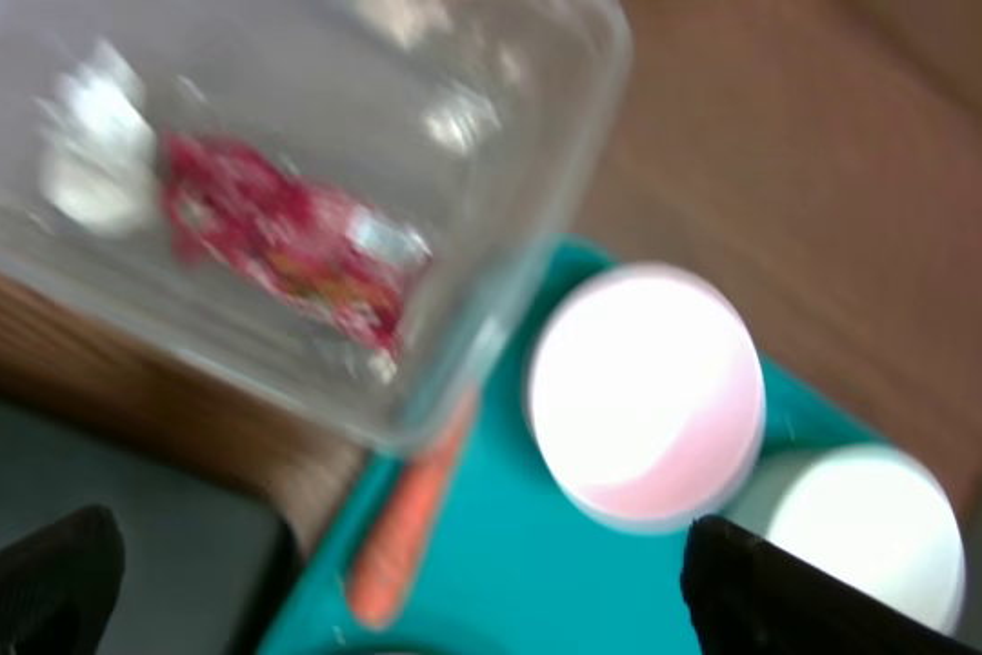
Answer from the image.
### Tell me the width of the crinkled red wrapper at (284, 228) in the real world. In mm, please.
Looks like 52 millimeters.

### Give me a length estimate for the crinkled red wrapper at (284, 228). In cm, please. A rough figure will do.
12 centimeters end to end.

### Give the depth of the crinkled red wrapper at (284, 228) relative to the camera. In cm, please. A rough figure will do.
Roughly 27 centimeters from the viewpoint.

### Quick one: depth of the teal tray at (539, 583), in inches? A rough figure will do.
Roughly 13 inches from the viewpoint.

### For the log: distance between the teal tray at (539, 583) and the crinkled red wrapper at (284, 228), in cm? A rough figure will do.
Looks like 23 centimeters.

